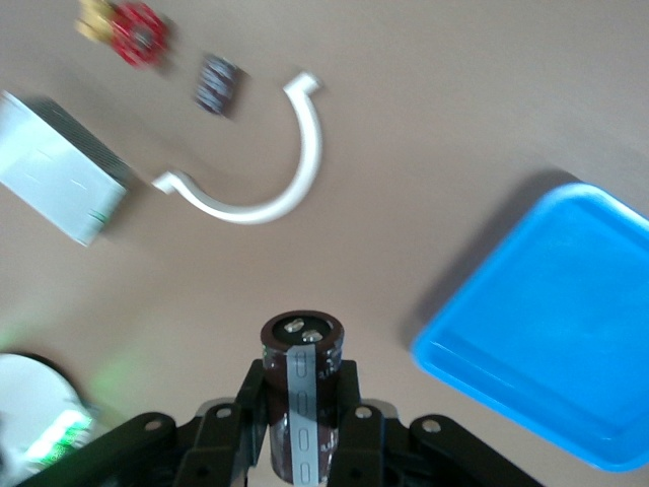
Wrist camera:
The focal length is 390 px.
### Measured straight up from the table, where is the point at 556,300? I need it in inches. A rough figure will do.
0

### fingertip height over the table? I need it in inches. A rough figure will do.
11

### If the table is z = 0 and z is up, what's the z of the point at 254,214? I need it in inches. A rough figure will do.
1

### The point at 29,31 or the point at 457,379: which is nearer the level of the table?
point at 29,31

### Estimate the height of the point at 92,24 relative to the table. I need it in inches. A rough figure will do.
1

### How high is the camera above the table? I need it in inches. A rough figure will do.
16

